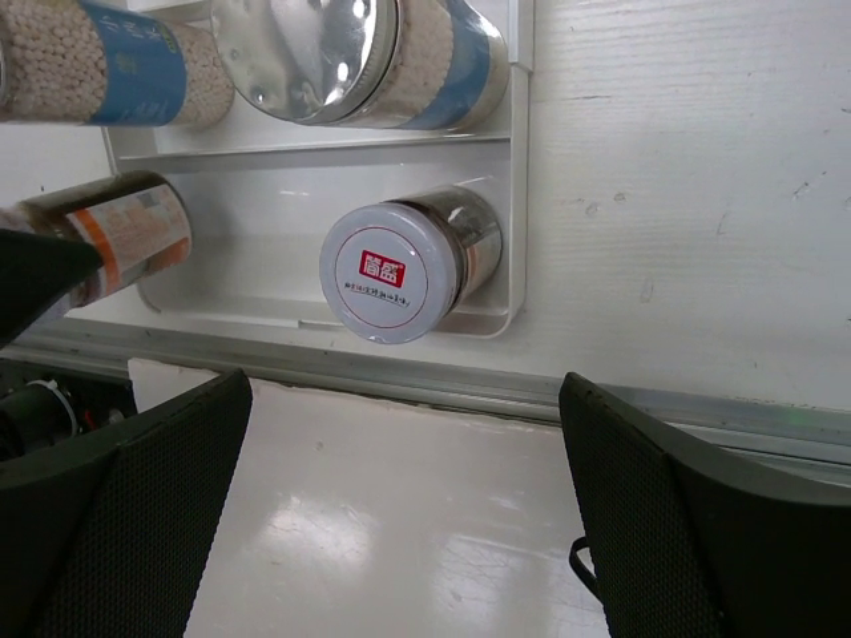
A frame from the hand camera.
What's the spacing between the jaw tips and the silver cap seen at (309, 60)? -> roughly 3.8 inches
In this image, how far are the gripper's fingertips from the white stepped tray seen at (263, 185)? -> 9.6 inches, roughly.
